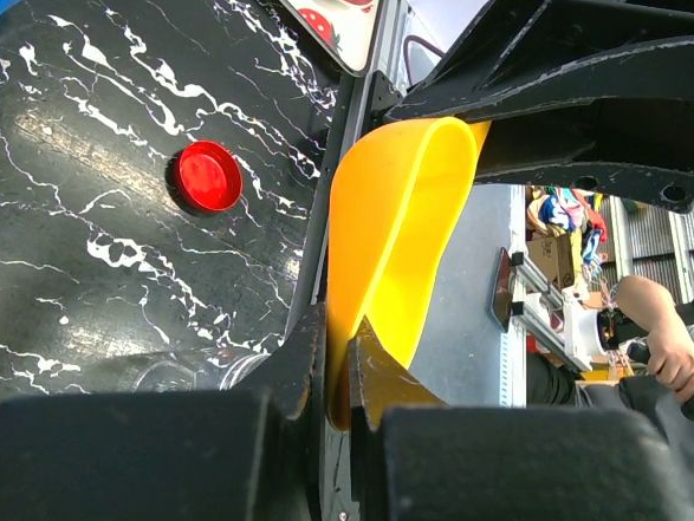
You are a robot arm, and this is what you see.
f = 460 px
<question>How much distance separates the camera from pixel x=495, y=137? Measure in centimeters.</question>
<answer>Roughly 20.8 cm</answer>
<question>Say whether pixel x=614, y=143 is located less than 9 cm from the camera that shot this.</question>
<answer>No</answer>
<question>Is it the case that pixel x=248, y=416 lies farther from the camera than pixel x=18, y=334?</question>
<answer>No</answer>
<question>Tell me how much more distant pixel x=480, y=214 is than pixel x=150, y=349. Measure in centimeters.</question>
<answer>Roughly 52.3 cm</answer>
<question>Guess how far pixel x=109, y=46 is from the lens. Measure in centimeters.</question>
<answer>Roughly 37.3 cm</answer>
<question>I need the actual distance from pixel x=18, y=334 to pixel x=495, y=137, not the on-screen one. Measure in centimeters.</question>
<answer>Roughly 31.0 cm</answer>
